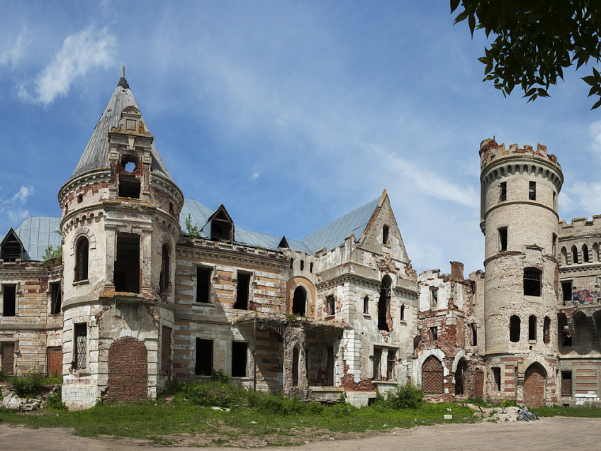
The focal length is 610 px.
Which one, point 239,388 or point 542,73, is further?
point 239,388

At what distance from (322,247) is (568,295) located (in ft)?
67.4

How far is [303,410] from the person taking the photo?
28.4 m

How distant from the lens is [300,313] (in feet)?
123

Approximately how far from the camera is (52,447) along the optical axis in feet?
52.2

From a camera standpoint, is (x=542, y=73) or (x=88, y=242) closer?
(x=542, y=73)

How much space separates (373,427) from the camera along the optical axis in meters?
24.1

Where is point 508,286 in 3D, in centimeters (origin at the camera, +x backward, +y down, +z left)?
(-4257, 435, -1476)

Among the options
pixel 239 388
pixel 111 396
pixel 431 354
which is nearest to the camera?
pixel 111 396

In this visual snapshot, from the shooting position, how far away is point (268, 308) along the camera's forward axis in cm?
3519

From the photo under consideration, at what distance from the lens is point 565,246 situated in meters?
46.5

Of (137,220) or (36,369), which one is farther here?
(36,369)

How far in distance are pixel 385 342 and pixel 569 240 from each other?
19.6m

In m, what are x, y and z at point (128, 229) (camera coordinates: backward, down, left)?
(-28.16, 0.18, 7.92)

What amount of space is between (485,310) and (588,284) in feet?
27.2

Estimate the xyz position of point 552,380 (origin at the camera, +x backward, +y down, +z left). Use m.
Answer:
(-41.37, 10.70, -17.41)

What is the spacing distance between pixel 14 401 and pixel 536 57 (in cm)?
2585

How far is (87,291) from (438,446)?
1715 centimetres

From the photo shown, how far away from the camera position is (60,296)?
35.3 metres

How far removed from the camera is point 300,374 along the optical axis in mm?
31888

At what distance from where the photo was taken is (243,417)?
2534cm

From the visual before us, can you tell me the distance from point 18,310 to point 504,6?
3454 cm

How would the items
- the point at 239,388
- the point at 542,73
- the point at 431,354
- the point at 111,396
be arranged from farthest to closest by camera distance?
1. the point at 431,354
2. the point at 239,388
3. the point at 111,396
4. the point at 542,73
